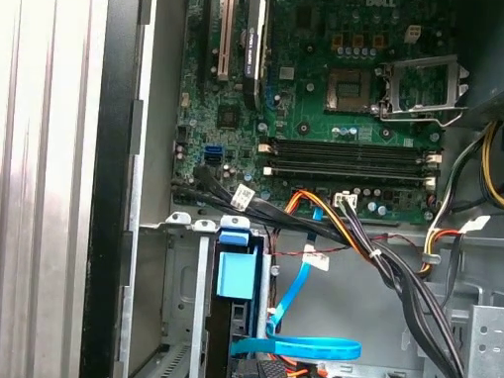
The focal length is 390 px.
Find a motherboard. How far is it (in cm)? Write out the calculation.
Pixel: (322, 89)
Edge pixels: (181, 81), (456, 107)
Size in the image = √((456 - 181)² + (107 - 81)²) = 276 px
Physical size ≈ 24.7 cm
Distance = focal length × physical size / size in the image = 390 × 24.7 / 276 = 34.9 cm
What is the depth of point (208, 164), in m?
0.372
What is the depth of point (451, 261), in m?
0.291
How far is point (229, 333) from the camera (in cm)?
23.8
